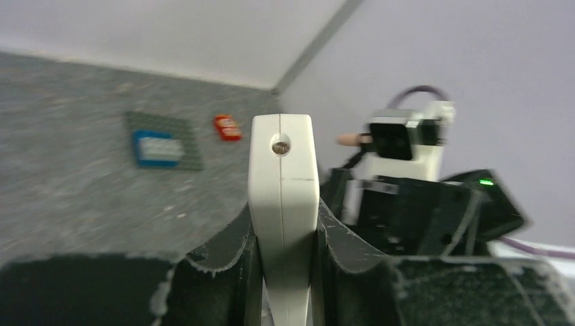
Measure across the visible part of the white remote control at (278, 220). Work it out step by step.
True span ~ 2.0 cm
Edges: (252, 220), (316, 220)
Apparent span = 316 - 252 = 64 px
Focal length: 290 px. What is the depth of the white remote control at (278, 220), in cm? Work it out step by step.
Distance from the camera = focal length * true span / apparent span = 290 * 2.0 / 64 = 9.1 cm
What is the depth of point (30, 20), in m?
0.478
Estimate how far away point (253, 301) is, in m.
0.091
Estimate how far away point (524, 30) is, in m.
0.639
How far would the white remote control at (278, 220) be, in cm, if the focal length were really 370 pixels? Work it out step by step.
Distance from the camera = focal length * true span / apparent span = 370 * 2.0 / 64 = 11.6 cm
